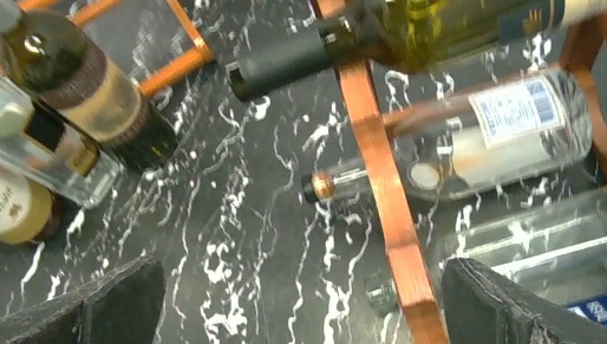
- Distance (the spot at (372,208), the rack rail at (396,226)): 0.27m
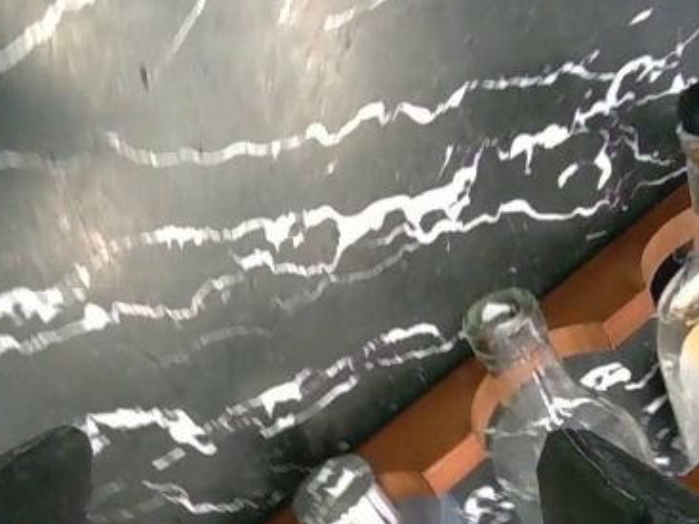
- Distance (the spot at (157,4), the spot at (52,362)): 0.12m
